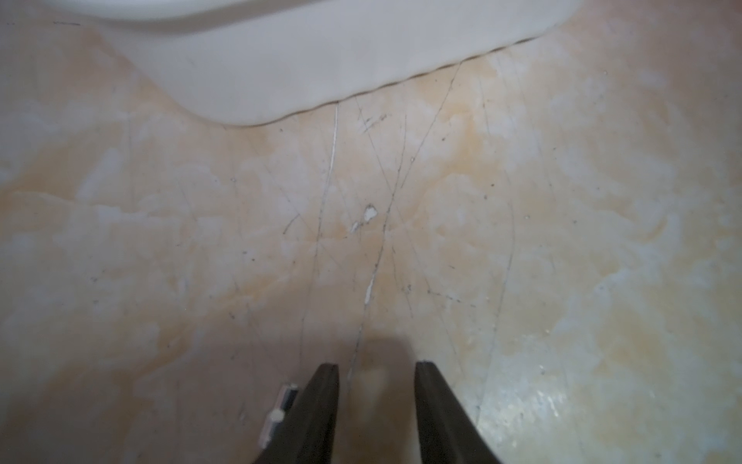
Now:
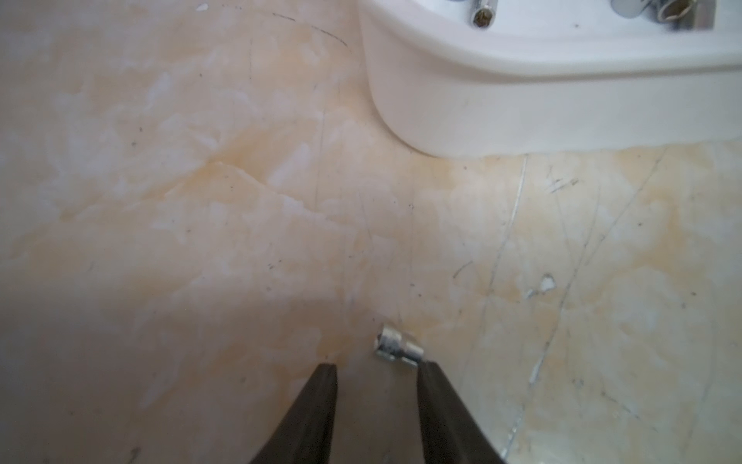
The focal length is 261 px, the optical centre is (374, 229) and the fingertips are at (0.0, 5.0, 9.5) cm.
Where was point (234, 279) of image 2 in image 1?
[55, 303]
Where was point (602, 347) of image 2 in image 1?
[423, 253]
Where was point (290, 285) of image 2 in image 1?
[118, 291]
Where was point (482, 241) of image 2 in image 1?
[306, 193]
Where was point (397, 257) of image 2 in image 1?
[226, 231]
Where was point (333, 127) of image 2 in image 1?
[140, 125]
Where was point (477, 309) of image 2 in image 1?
[309, 255]
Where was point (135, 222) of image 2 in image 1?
out of view
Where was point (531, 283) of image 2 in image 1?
[355, 217]
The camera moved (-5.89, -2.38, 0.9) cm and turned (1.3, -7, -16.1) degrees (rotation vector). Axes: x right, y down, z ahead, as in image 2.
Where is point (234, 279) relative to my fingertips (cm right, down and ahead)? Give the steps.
Match in image 1: (55, 303)
Lens distortion: small
Without the rotation = (55, 303) rotated by (-1.3, 7, 16.1) degrees = (116, 223)
Shift in x = 116 - 234 = -118 px
Pixels from centre = 116 - 374 = -258 px
Depth = (focal length * move right - pixels from centre * move ahead) / shift = (261 * (-5.89) - (-258) * 0.9) / (-118) = (-1537.29 - (-232.2)) / (-118) = -1305.09 / (-118) = 11.1 cm
Right of the camera = (x - centre x) * depth / focal length = (234 - 374) * 11.1 / 261 = -6.0 cm
Down from the camera = (y - centre y) * depth / focal length = (279 - 229) * 11.1 / 261 = 2.1 cm
From the fingertips = (right, down, depth) - fingertips = (-6.0, 2.1, 11.1) - (0.0, 5.0, 9.5) = (-6.0, -2.9, 1.6) cm
Would closing now pinch that exact spot? no
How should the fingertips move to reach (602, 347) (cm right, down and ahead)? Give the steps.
Match in image 1: (423, 253)
Lens distortion: small
Without the rotation = (423, 253) rotated by (-1.3, 7, 16.1) degrees = (447, 277)
Shift in x = 447 - 602 = -155 px
Pixels from centre = 447 - 374 = 73 px
Depth = (focal length * move right - pixels from centre * move ahead) / shift = (261 * (-5.89) - 73 * 0.9) / (-155) = (-1537.29 - 65.7) / (-155) = -1602.99 / (-155) = 10.3 cm
Right of the camera: about 9.0 cm
Down from the camera: about 4.4 cm
From the fingertips = (right, down, depth) - fingertips = (9.0, 4.4, 10.3) - (0.0, 5.0, 9.5) = (9.0, -0.6, 0.8) cm
Would closing now pinch that exact spot? no
